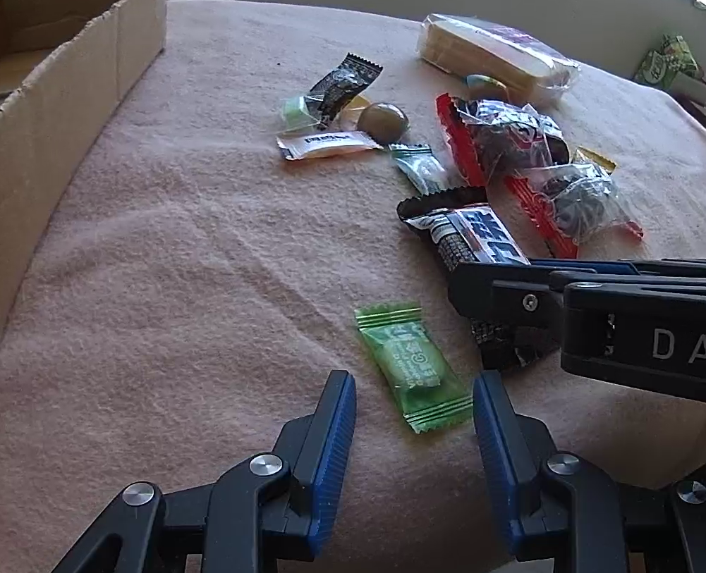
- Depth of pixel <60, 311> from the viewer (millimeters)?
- 126 mm.
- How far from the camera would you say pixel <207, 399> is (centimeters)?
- 12.1 cm.
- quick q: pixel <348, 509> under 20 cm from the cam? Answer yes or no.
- Yes.
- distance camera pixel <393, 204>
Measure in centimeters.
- 18.7 cm.
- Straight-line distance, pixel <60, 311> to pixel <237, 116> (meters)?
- 0.138 m.
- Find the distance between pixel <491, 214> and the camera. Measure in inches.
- 6.5 in.
